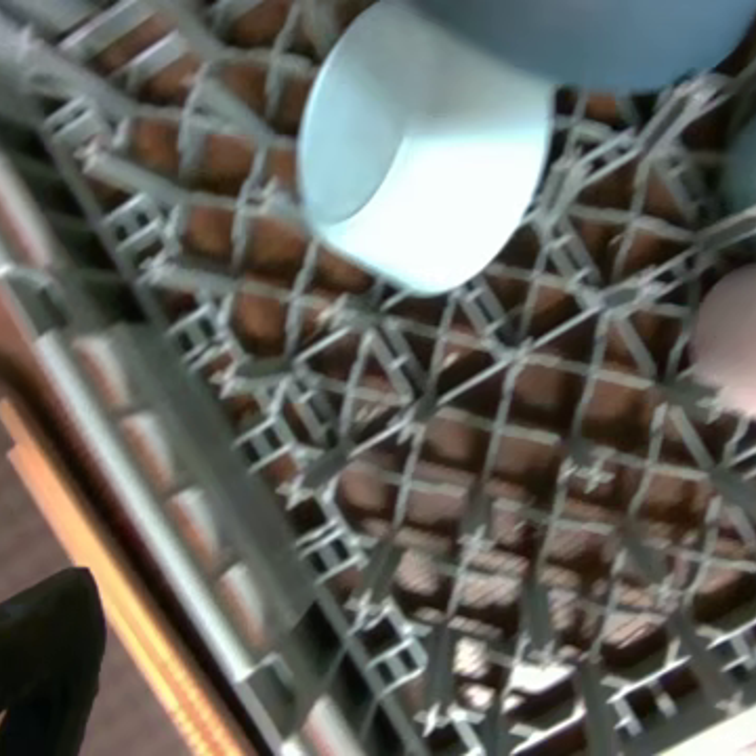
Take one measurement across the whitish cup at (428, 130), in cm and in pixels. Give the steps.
True size ~ 8.9 cm
Edge pixels: (355, 262), (474, 49)
Size in the image = sqrt((474 - 355)**2 + (262 - 49)**2) = 244 px
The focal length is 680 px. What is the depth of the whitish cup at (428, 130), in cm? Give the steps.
Depth = focal length * true size / size in the image = 680 * 8.9 / 244 = 24.8 cm
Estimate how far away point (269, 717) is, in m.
0.273
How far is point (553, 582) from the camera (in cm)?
35.5
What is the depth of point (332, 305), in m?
0.343
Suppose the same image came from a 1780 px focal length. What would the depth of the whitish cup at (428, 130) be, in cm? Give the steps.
Depth = focal length * true size / size in the image = 1780 * 8.9 / 244 = 64.9 cm
